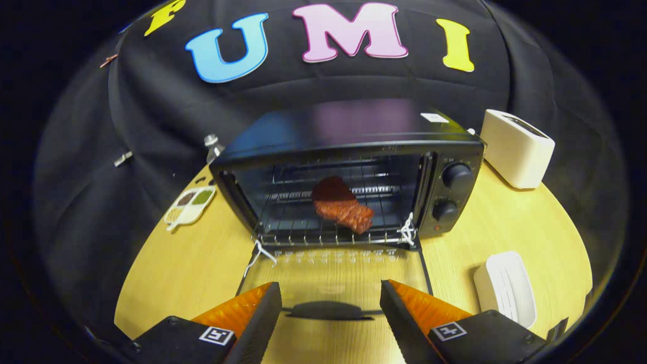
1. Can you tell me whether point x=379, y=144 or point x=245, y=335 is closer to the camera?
Point x=245, y=335.
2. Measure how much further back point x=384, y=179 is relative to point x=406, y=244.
4.3 inches.
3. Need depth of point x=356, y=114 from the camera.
10.8 inches.
